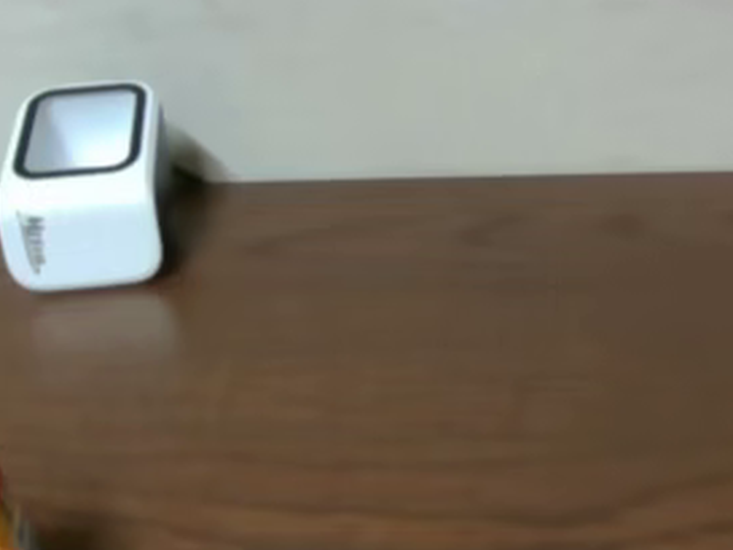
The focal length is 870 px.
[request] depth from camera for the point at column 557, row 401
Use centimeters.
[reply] 38.9 cm
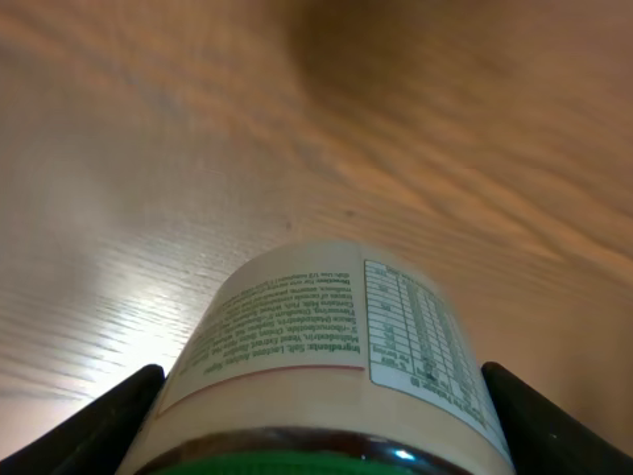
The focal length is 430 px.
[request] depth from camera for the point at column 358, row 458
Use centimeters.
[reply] 5.4 cm
